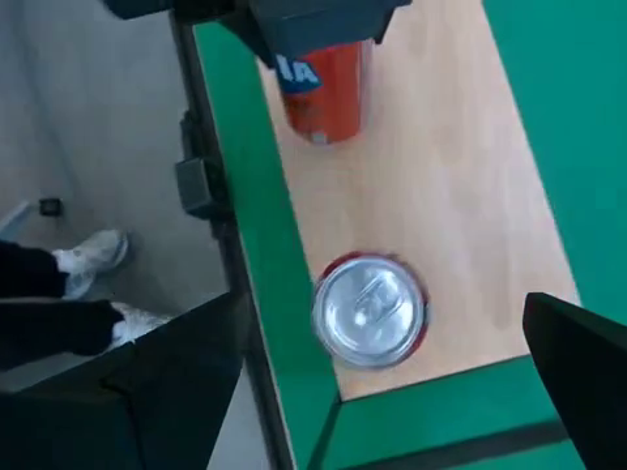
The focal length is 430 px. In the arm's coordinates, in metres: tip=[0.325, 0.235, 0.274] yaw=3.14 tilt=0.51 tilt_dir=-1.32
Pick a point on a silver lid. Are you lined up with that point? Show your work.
Silver lid: at (369, 308)
Going straight down, the gripper lands at: (396, 301)
Gap right in the image: about -0.014 m
Gap up in the image: about -0.004 m
Image right, in the arm's axes = (cos(yaw), sin(yaw)) = (cos(3.14), sin(3.14)) = (-1.000, 0.002)
Image up, in the arm's axes = (-sin(yaw), cos(yaw)) = (-0.002, -1.000)
Move = gap right * image right + gap up * image up = -0.014 * (-1.000, 0.002) + (-0.004) * (-0.002, -1.000) = (0.014, 0.004) m
New position = tip + move = (0.325, 0.235) + (0.014, 0.004) = (0.339, 0.239) m
Distance to move = sqrt(0.014^2 + 0.004^2) = 0.015 m
Lined up (within 0.02 m)? 0.015 < 0.02, so yes
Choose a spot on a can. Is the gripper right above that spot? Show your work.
Can: at (323, 77)
Going straight down, the gripper lands at: (396, 301)
Gap right in the image: about -0.041 m
Gap up in the image: about 0.130 m
Image right, in the arm's axes = (cos(yaw), sin(yaw)) = (cos(3.14), sin(3.14)) = (-1.000, 0.002)
Image up, in the arm's axes = (-sin(yaw), cos(yaw)) = (-0.002, -1.000)
Move = gap right * image right + gap up * image up = -0.041 * (-1.000, 0.002) + 0.130 * (-0.002, -1.000) = (0.041, -0.130) m
New position = tip + move = (0.325, 0.235) + (0.041, -0.130) = (0.366, 0.105) m
Distance to move = sqrt(0.041^2 + (-0.130)^2) = 0.136 m
Lined up (within 0.02 m)? 0.136 >= 0.02, so no
